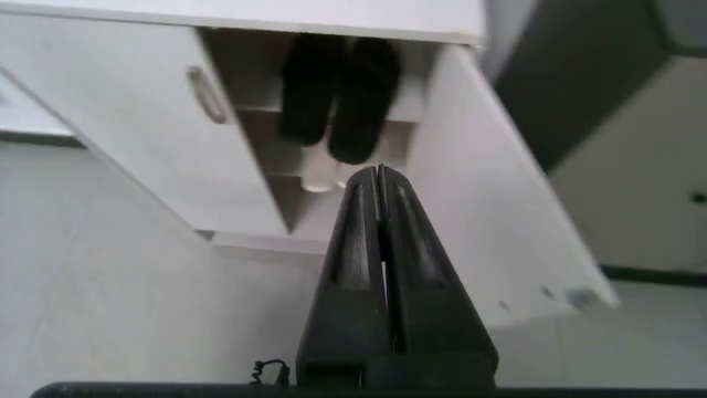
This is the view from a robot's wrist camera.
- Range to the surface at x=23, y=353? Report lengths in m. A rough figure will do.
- Approximately 1.06m.
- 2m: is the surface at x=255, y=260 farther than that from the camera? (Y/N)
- N
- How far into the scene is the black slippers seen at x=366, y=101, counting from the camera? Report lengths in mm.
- 583mm from the camera.
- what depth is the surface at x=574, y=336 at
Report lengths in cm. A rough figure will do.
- Roughly 101cm.
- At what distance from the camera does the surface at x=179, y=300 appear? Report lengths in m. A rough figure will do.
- Roughly 1.09m from the viewpoint.
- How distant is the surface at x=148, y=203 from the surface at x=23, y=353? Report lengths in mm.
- It's about 543mm.
